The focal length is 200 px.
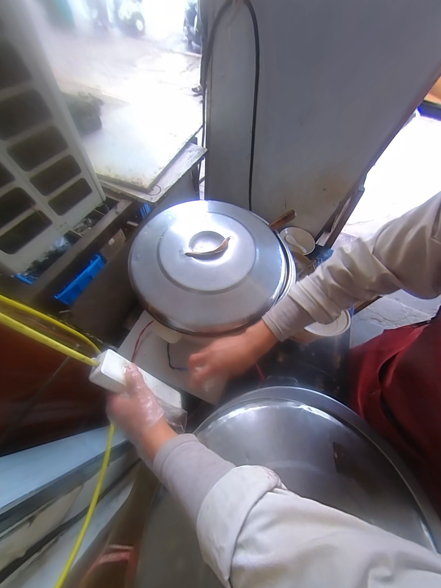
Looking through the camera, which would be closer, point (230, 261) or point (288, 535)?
point (288, 535)

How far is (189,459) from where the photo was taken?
0.25 m

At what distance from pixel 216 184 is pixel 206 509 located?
2.936ft

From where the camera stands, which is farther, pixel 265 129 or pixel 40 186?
pixel 265 129

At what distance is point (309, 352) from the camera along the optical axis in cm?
71.4

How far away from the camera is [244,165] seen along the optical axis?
79.6cm

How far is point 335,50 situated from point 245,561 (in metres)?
0.94

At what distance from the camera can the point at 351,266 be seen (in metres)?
0.34

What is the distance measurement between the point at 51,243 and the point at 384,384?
0.80 m

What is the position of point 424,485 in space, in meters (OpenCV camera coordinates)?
(0.331, 0.311, 0.323)

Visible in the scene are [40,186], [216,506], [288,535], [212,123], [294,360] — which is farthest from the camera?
[212,123]

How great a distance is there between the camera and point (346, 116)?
0.65 meters

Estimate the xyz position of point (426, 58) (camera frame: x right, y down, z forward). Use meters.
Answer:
(0.507, -0.578, 0.489)

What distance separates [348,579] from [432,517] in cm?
29.4

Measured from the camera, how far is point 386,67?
52.7 cm

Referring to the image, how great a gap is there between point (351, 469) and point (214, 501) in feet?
0.81

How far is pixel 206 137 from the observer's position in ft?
2.80

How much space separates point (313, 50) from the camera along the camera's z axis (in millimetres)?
484

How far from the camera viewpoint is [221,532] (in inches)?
7.53

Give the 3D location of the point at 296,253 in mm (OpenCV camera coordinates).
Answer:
(331, -175, 864)

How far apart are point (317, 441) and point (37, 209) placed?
720mm

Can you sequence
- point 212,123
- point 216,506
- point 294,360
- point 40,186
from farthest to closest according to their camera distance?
point 212,123
point 294,360
point 40,186
point 216,506

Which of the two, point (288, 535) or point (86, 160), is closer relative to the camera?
point (288, 535)
